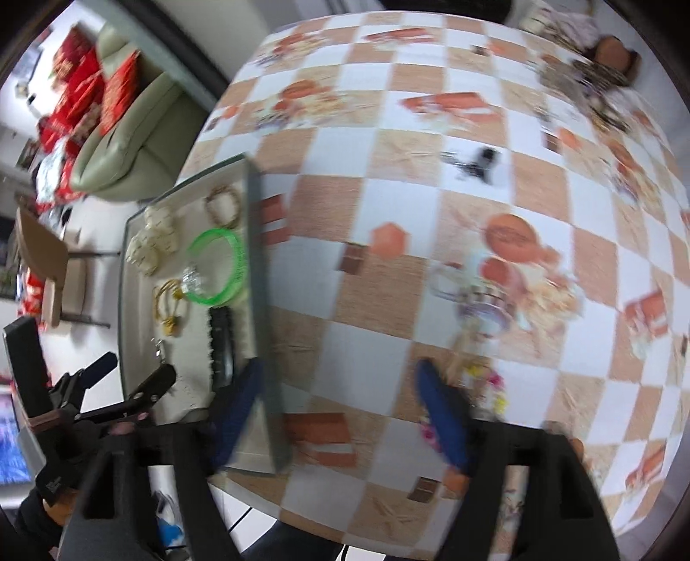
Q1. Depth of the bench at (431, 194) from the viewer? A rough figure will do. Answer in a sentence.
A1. The z-distance from the camera to the bench at (431, 194) is 20 centimetres.

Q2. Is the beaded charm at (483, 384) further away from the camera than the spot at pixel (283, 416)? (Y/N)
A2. N

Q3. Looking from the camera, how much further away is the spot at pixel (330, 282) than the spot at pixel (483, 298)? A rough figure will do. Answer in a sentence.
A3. The distance from the camera to the spot at pixel (330, 282) exceeds that to the spot at pixel (483, 298) by 4 centimetres.

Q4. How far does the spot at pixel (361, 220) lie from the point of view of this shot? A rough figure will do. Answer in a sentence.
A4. The range from the camera to the spot at pixel (361, 220) is 22 centimetres.

